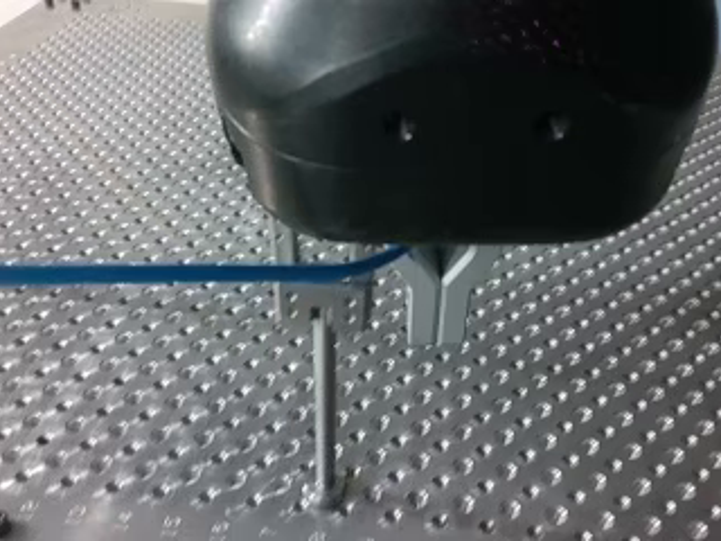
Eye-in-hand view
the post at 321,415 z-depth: 26.5 cm.
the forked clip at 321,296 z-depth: 21.9 cm.
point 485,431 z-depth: 32.8 cm.
